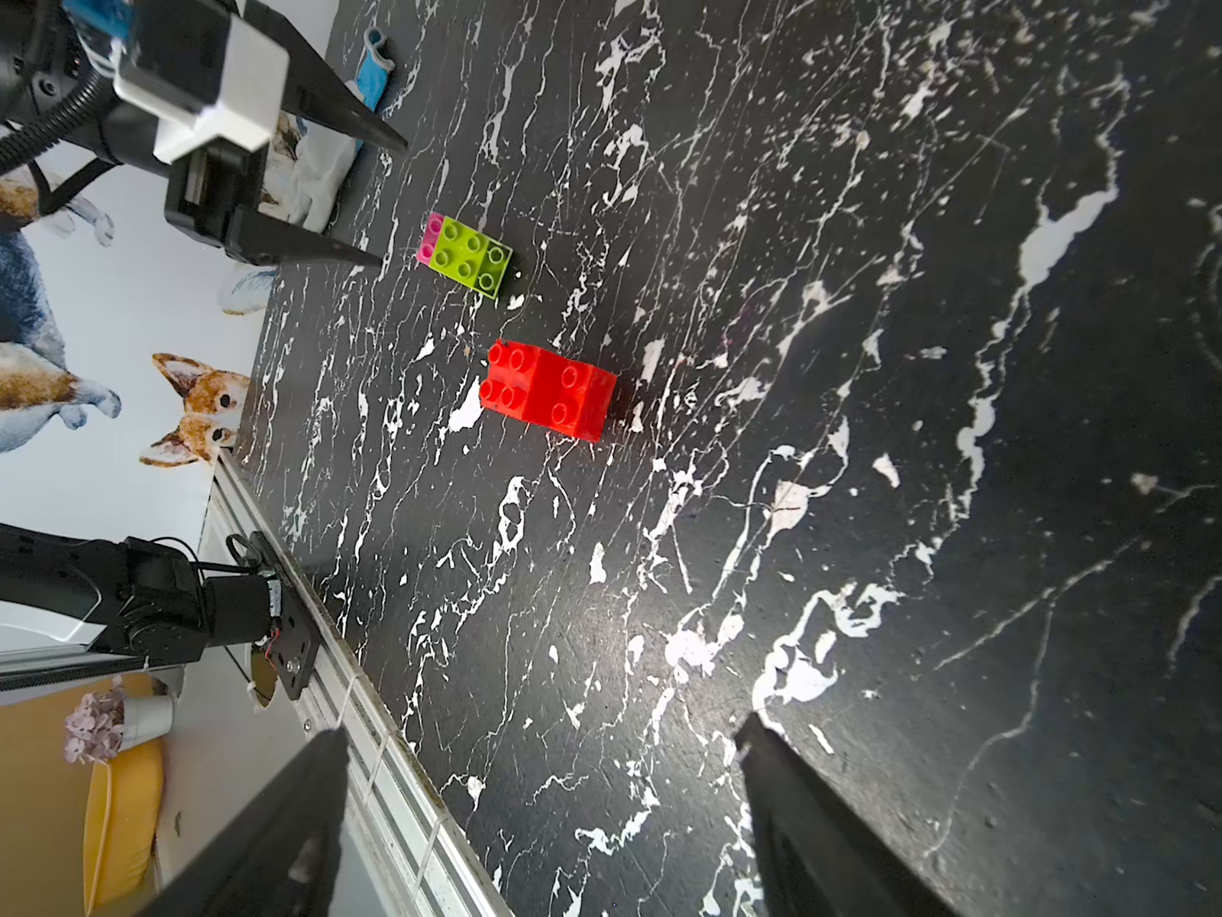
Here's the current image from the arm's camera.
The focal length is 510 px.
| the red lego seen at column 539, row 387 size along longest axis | 5.9cm |
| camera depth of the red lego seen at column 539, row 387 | 23.3cm |
